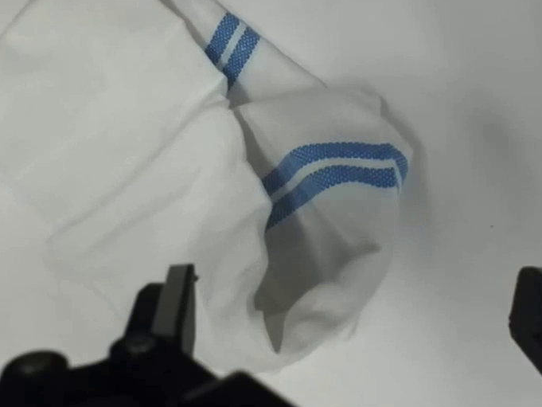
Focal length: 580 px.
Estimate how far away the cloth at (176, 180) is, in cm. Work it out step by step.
Physical size ≈ 18.2 cm
Opposite edges: (103, 294), (267, 41)
Size in pixels = √((267 − 103)² + (294 − 41)²) = 302 px
Depth = focal length × physical size ÷ size in pixels = 580 × 18.2 ÷ 302 = 35.0 cm
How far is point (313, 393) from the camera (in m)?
0.347
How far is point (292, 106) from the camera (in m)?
0.290
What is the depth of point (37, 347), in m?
0.385
